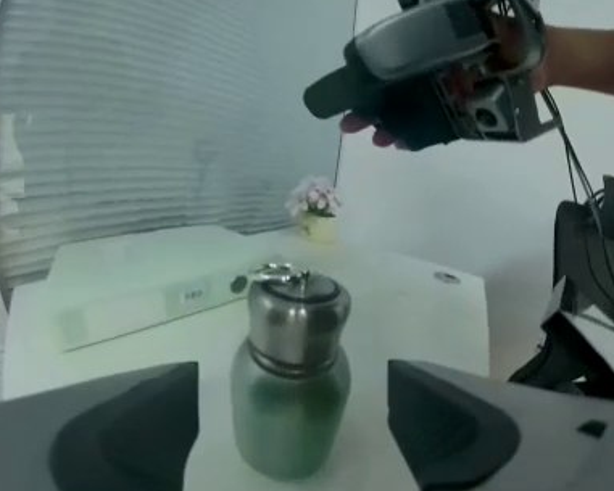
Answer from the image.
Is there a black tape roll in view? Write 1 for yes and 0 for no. 0
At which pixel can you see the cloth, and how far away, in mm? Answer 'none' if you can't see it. none
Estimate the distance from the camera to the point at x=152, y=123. 400 mm.
